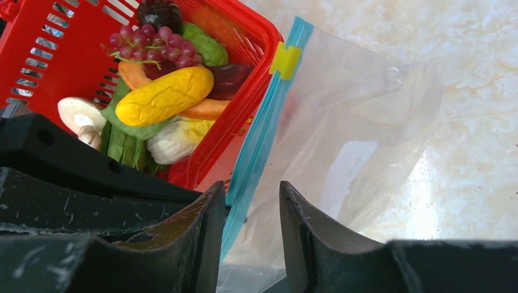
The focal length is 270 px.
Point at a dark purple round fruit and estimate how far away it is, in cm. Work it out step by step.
Position in the image: (159, 13)
Endpoints: (137, 16), (181, 16)
Apparent size = 181 - 137 = 44 px
Actual size ~ 6.1 cm
Distance = focal length * actual size / apparent size = 270 * 6.1 / 44 = 37.4 cm
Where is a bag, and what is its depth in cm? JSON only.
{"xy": [340, 144], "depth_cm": 39.6}
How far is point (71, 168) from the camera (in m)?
0.11
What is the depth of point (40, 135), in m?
0.11
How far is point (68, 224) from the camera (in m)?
0.10
